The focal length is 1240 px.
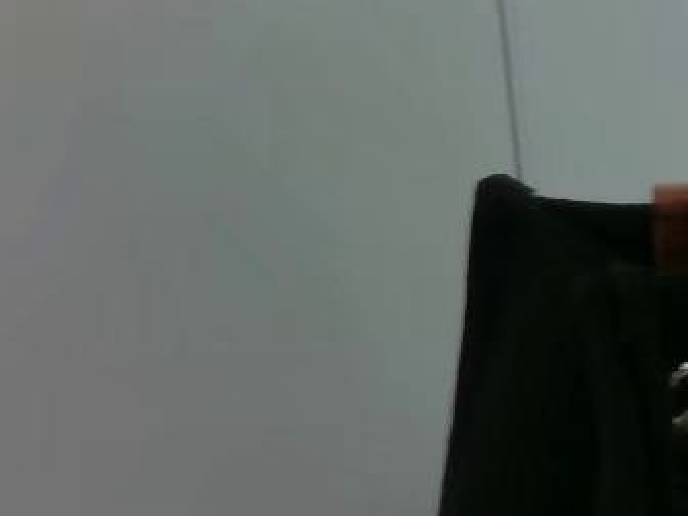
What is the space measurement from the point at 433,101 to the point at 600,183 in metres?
0.131

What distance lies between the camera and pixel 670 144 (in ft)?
2.161

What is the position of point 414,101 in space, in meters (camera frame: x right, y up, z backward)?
(0.030, 0.066, -0.523)

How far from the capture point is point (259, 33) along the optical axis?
1.511 feet

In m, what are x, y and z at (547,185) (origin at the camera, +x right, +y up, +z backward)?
(0.097, 0.035, -0.593)

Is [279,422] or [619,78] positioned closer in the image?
[279,422]

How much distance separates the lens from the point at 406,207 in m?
0.528

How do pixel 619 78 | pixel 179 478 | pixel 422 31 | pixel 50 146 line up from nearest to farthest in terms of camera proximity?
pixel 50 146, pixel 179 478, pixel 422 31, pixel 619 78

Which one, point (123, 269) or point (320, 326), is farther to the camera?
point (320, 326)

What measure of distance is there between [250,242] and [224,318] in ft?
0.099

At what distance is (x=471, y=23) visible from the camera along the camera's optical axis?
543 mm

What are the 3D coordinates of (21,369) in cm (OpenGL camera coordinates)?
(-10.6, -3.6, -41.1)

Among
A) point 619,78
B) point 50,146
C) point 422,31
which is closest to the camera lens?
point 50,146

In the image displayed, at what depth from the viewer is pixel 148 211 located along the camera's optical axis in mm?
437

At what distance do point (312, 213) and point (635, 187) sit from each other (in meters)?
0.222

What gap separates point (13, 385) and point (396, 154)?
190 millimetres

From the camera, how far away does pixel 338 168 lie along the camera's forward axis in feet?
1.634

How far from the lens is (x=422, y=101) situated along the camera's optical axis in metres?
0.527

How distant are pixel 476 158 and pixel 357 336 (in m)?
0.101

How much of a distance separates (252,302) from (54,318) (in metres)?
0.086

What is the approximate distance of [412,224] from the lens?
1.745 feet

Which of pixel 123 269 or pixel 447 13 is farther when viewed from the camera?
pixel 447 13

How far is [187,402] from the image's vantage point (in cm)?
46.1
